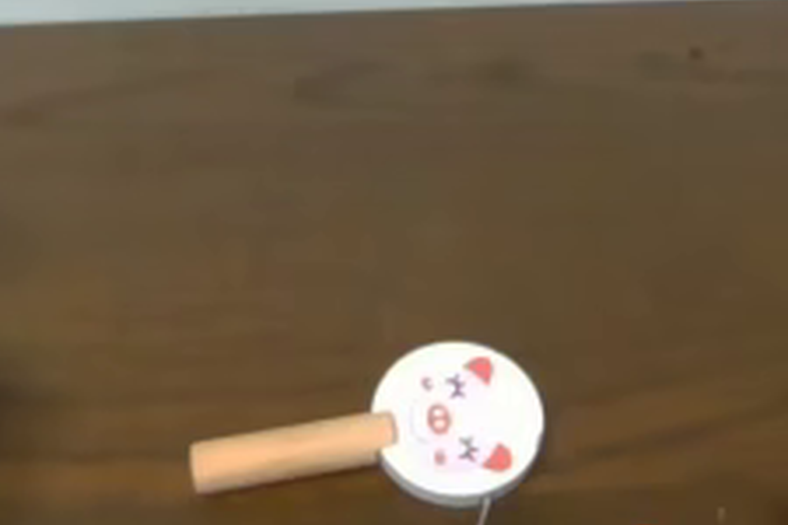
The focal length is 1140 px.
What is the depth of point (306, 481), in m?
0.330
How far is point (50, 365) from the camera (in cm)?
37.6
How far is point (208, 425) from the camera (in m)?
0.351
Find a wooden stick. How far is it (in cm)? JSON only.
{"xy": [323, 446], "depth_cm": 32.5}
